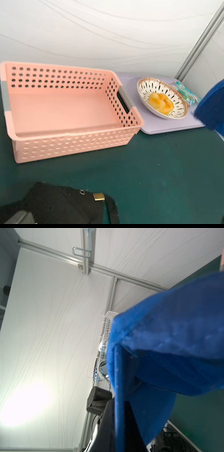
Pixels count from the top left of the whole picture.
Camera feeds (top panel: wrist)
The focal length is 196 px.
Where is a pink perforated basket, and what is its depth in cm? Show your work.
Pixel: (62, 107)
Endpoints: (65, 66), (80, 152)
Apparent size = √((80 − 65)² + (152 − 66)²) = 87 px
Physical size ≈ 21.3 cm
Depth = focal length × physical size / apparent size = 196 × 21.3 / 87 = 48.0 cm
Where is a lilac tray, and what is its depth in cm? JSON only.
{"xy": [171, 126], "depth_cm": 64.1}
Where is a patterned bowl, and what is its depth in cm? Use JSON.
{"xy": [162, 98], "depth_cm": 67.3}
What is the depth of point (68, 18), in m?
0.499
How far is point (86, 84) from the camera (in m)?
0.559
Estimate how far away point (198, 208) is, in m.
0.475
